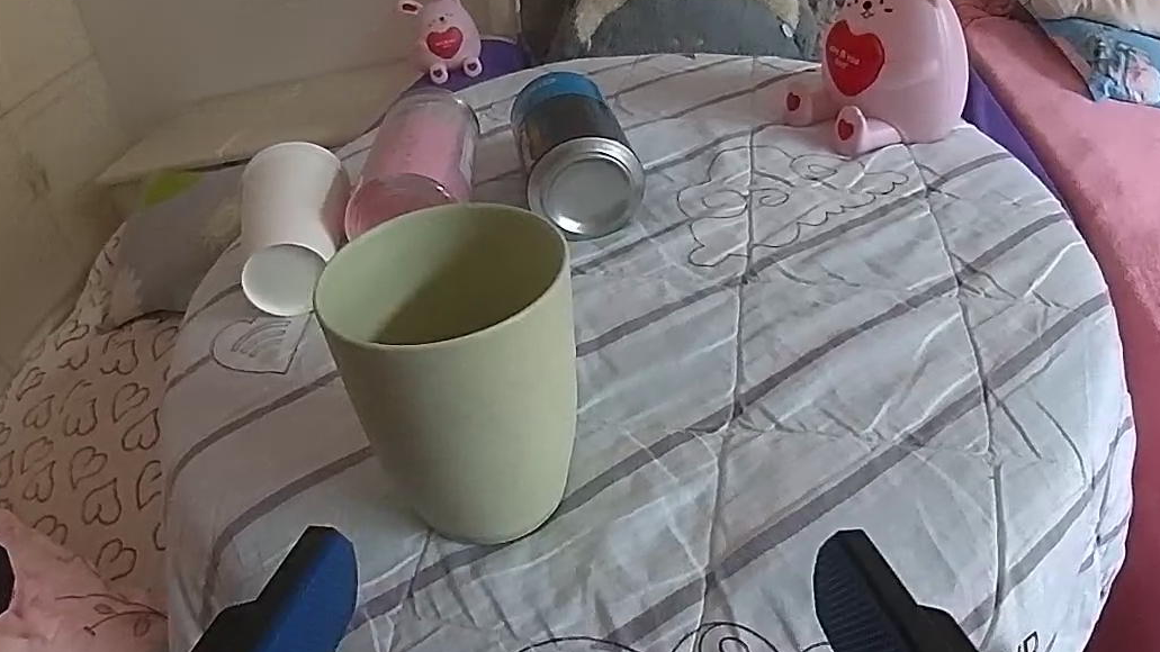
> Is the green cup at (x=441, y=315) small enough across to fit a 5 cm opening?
No.
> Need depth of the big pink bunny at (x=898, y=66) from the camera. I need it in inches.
Approximately 15.1 in.
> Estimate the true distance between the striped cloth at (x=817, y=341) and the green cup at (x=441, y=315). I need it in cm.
16.0 cm or so.
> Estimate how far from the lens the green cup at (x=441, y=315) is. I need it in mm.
Around 230 mm.
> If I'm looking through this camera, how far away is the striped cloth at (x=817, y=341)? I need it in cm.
The camera is 28.9 cm from the striped cloth at (x=817, y=341).
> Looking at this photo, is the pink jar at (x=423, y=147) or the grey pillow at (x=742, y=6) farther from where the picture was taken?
The grey pillow is farther.
